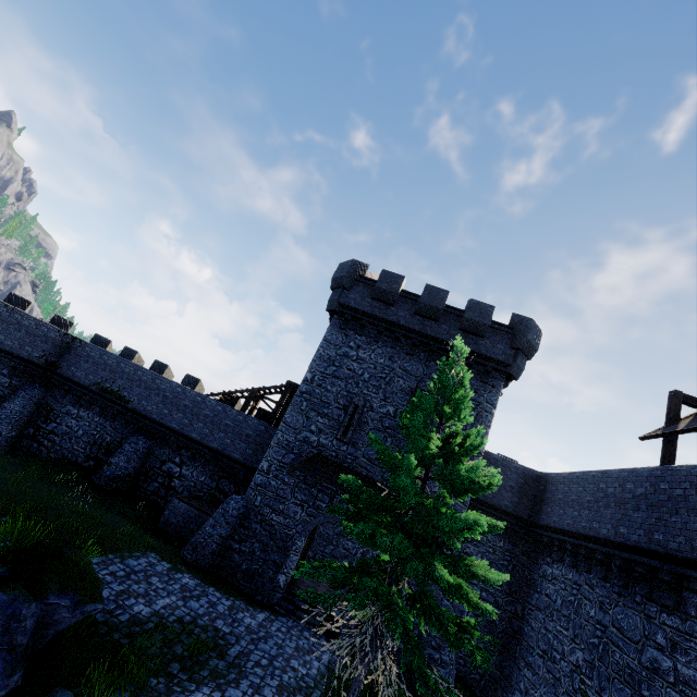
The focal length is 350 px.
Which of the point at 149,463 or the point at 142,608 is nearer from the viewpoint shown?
the point at 142,608

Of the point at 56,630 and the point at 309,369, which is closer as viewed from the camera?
the point at 56,630

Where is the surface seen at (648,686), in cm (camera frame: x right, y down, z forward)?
(804, 906, 934)

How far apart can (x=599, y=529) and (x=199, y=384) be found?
83.2 ft

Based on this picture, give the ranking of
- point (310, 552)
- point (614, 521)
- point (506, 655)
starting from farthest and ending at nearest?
point (310, 552) > point (506, 655) > point (614, 521)

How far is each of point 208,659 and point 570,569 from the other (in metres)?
13.8

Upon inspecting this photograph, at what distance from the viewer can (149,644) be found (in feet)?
30.9

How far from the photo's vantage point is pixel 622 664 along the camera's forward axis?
10.3 m

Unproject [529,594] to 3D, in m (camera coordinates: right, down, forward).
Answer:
(8.54, 11.56, 16.41)

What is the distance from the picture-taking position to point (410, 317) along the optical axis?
19.1 metres

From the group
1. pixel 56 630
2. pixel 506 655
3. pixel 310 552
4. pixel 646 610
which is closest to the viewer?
pixel 56 630

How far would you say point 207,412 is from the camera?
21453mm

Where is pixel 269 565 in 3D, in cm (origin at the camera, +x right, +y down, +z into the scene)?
(-349, 959, 1538)

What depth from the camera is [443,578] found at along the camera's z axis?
21.9 ft

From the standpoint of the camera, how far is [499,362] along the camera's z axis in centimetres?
1795

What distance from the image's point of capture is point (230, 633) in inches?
450

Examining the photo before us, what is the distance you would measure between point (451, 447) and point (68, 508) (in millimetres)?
15934

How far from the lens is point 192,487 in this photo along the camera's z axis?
2039 centimetres

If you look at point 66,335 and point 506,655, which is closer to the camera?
point 506,655

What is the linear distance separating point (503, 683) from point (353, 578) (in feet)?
45.4

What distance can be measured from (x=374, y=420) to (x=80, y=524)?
1281cm

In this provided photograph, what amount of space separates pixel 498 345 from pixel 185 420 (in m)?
18.6

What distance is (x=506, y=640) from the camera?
1633 centimetres
